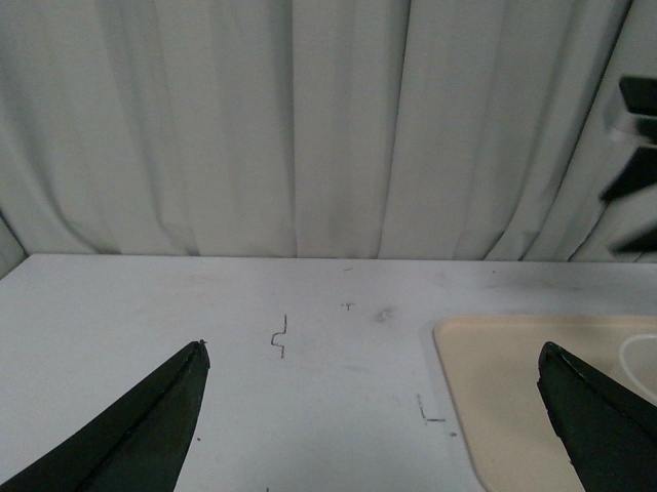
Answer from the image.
Is pixel (314, 426) or is the white curtain at (309, 123) the farther one from the camera?
[1] the white curtain at (309, 123) [2] pixel (314, 426)
1
From the camera, how far is pixel (170, 250)?
[1] 60.2 centimetres [2] 87.1 centimetres
1
i need the depth for pixel (271, 205)
[1] 82.1 centimetres [2] 54.7 centimetres
2
How far do you reckon the white curtain at (309, 123) is from pixel (170, 250)?
[1] 28.7 centimetres [2] 55.3 centimetres [3] 106.4 centimetres [4] 14.9 centimetres
1
Let me know the depth of pixel (333, 315).
[1] 89.6 centimetres [2] 50.5 centimetres
2
Pixel (45, 207) further away than pixel (303, 373)?
[1] No [2] Yes
2
Need depth of pixel (467, 249) from the camera.
[1] 532.5 centimetres [2] 60.7 centimetres [3] 258.2 centimetres [4] 125.2 centimetres
2
How far from pixel (271, 205) is pixel (333, 315)?
[1] 16.7 centimetres [2] 24.9 centimetres
1
